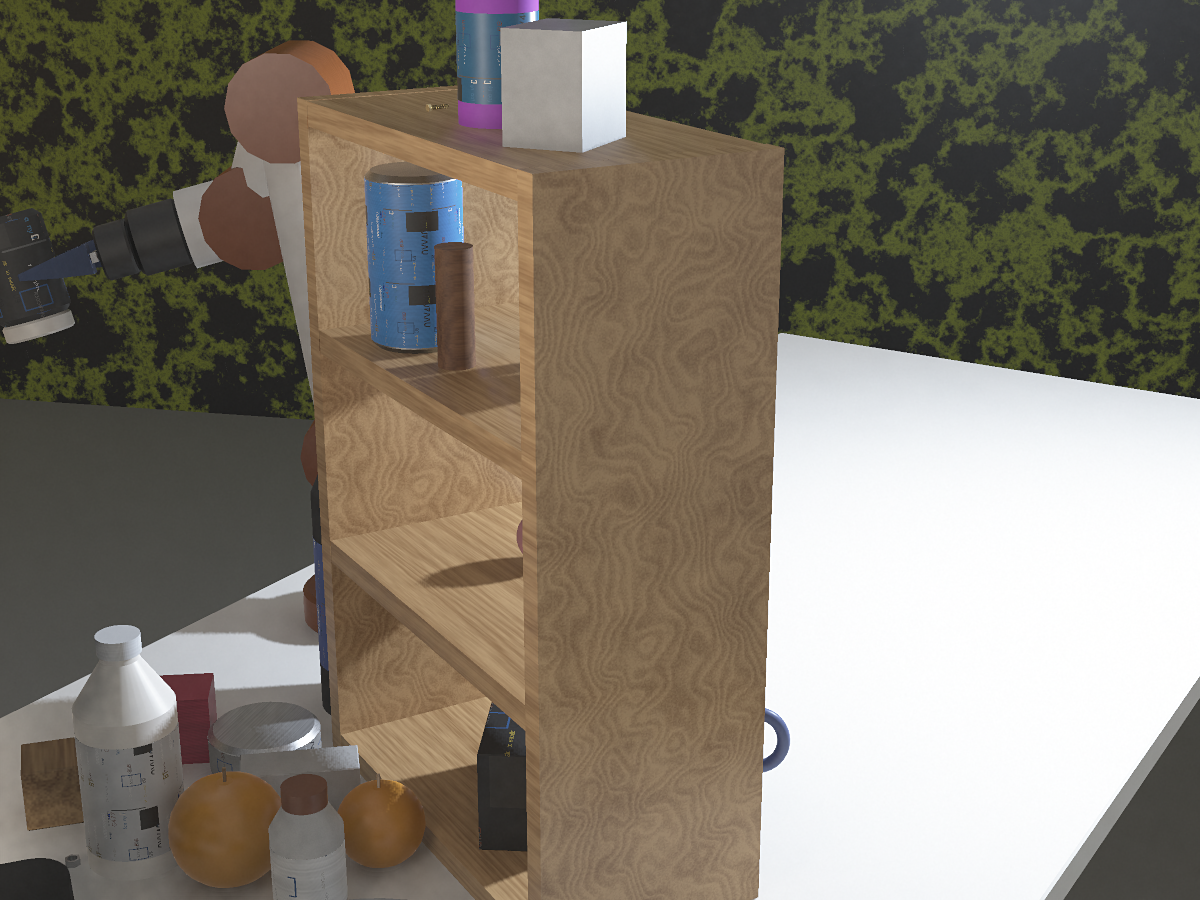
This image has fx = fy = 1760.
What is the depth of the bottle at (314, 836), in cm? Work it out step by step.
Actual size ≈ 4.7 cm
Edges: (269, 839), (343, 835)
Size in the image = √((343 − 269)² + (839 − 835)²) = 74 px
Distance from the camera = focal length × actual size ÷ size in the image = 1760 × 4.7 ÷ 74 = 111.8 cm
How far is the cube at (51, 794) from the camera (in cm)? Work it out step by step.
Actual size ≈ 6.2 cm
Edges: (45, 741), (55, 826)
Size in the image = √((55 − 45)² + (826 − 741)²) = 86 px
Distance from the camera = focal length × actual size ÷ size in the image = 1760 × 6.2 ÷ 86 = 126.9 cm
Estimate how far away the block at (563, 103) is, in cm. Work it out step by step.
Actual size ≈ 7.6 cm
Edges: (563, 19), (563, 150)
Size in the image = 150 − 19 = 131 px
Distance from the camera = focal length × actual size ÷ size in the image = 1760 × 7.6 ÷ 131 = 102.1 cm
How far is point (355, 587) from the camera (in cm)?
133.9
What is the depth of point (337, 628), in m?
1.341
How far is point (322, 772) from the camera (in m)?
1.261
